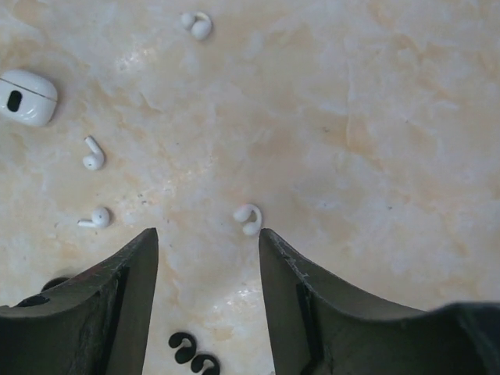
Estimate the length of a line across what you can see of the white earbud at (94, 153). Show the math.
True span ~ 2.6 cm
Edges: (92, 170), (96, 142)
Apparent span = sqrt((96 - 92)**2 + (170 - 142)**2) = 28 px
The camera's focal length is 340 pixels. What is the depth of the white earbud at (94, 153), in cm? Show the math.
Depth = focal length * true span / apparent span = 340 * 2.6 / 28 = 31.6 cm
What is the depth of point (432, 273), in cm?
28.9
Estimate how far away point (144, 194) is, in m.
0.31
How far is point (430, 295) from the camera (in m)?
0.29
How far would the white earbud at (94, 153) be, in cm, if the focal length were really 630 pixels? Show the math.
Depth = focal length * true span / apparent span = 630 * 2.6 / 28 = 58.5 cm
